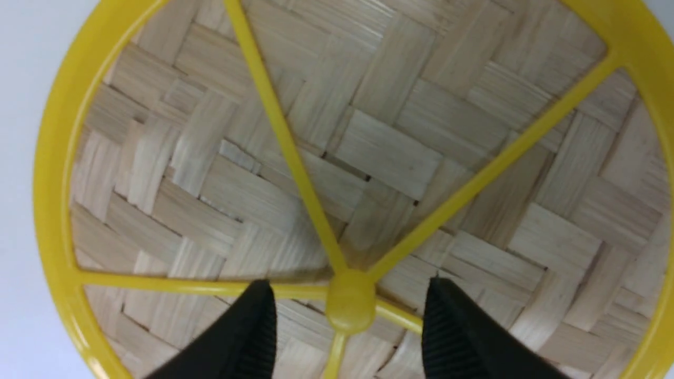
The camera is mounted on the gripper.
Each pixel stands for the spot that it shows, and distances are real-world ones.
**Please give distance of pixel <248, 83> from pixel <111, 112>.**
0.05 m

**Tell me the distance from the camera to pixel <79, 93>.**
0.15 m

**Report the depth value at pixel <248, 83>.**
0.14 m

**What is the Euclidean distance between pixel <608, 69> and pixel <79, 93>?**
0.16 m

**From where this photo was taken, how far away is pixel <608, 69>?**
0.13 m

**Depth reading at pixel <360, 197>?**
0.14 m

